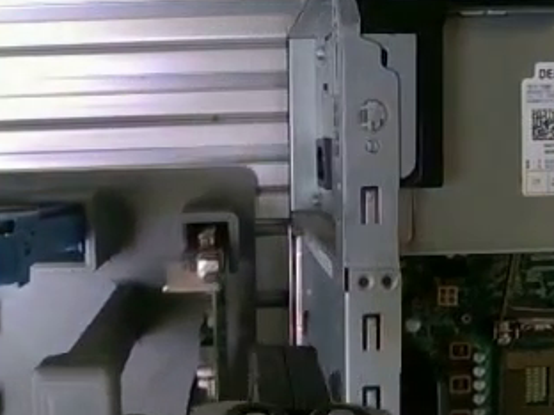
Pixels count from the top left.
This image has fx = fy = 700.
The distance between the lens and the spot at pixel x=148, y=297 is 37.3 cm.
The scene depth at the spot at pixel x=169, y=355 is 37.6 cm.
Of the spot at pixel x=450, y=89 and the spot at pixel x=155, y=300, the one with the larger depth is the spot at pixel x=155, y=300.
The camera is separated from the spot at pixel x=110, y=101 by 36.9 cm.
The distance from the camera to the spot at pixel x=132, y=305 is 35.9 cm.
